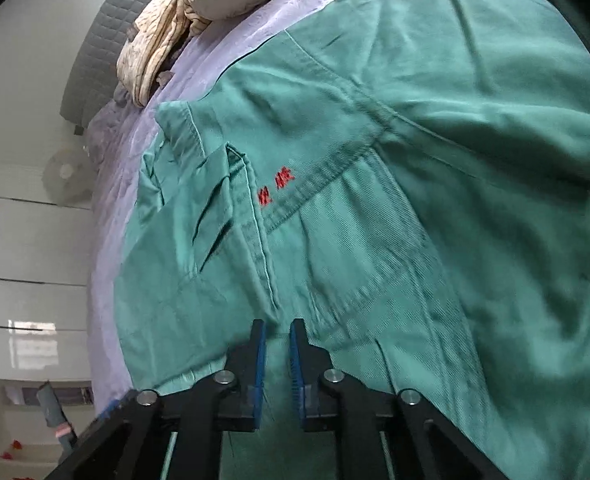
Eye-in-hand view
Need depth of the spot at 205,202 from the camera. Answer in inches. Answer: Roughly 7.1 in
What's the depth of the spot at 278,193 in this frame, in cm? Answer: Roughly 13.9 cm
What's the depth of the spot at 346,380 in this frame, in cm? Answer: Roughly 7.3 cm
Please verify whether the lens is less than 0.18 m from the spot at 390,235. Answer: Yep
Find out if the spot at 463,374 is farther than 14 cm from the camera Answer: Nope
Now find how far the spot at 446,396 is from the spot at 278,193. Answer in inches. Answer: Roughly 5.1 in
